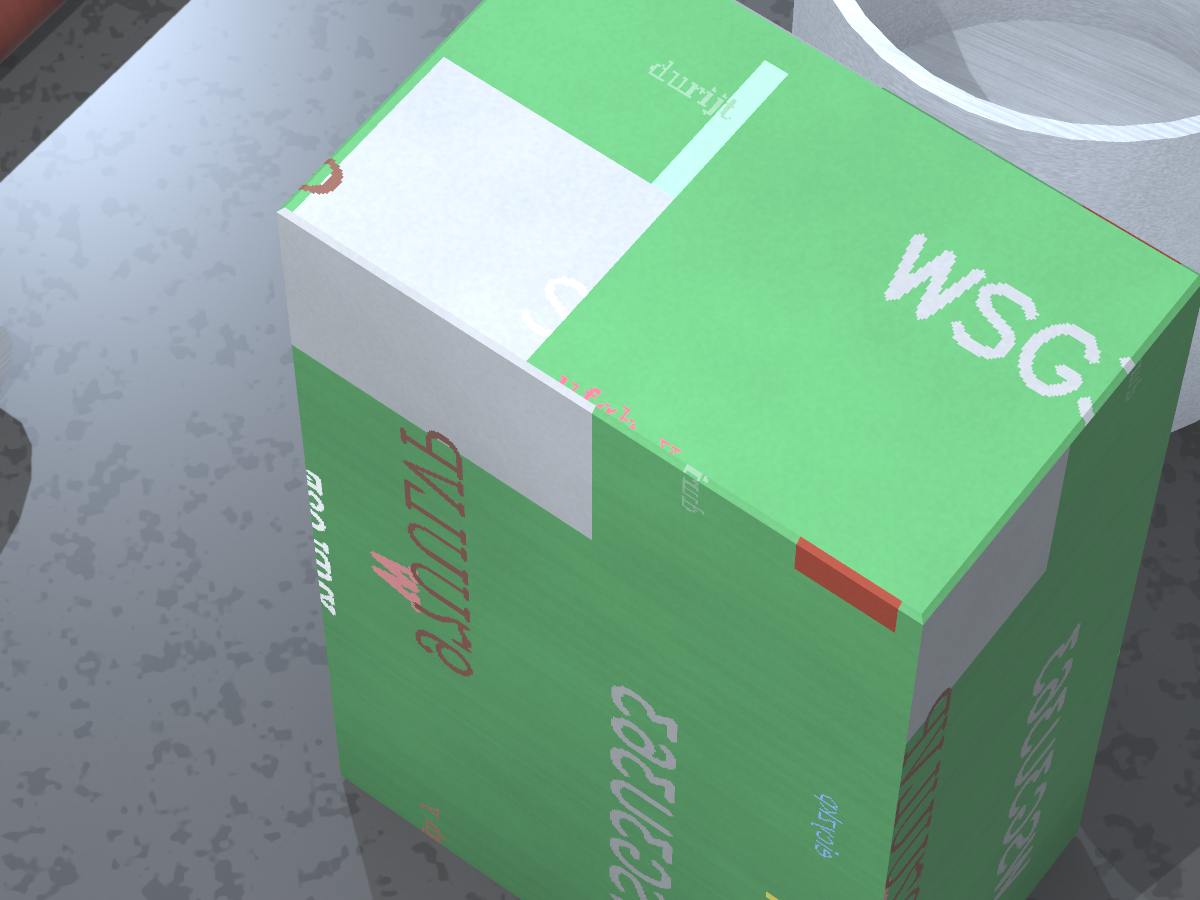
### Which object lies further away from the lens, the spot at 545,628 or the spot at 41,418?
spot at 41,418

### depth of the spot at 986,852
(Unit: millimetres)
582

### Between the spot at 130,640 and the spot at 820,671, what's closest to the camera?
spot at 820,671

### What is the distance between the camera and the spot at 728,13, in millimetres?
524

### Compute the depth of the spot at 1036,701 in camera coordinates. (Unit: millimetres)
555

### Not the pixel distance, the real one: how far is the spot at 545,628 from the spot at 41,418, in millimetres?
158

